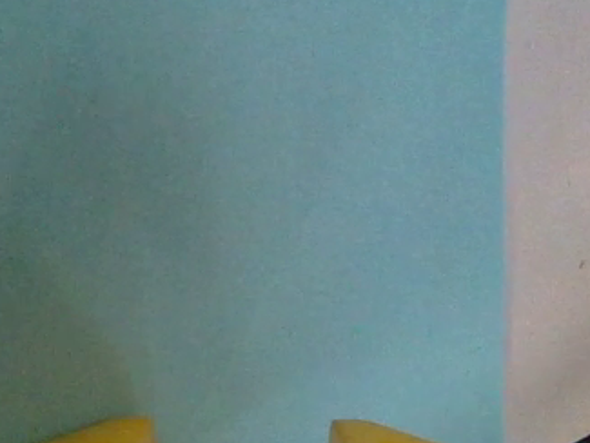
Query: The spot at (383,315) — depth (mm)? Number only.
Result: 120
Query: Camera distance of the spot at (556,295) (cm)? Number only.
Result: 15.1
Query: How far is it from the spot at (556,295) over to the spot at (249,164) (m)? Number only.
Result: 0.081
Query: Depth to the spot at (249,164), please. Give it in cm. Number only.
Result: 10.0
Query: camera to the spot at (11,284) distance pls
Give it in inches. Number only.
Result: 3.2
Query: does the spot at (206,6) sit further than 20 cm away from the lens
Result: no
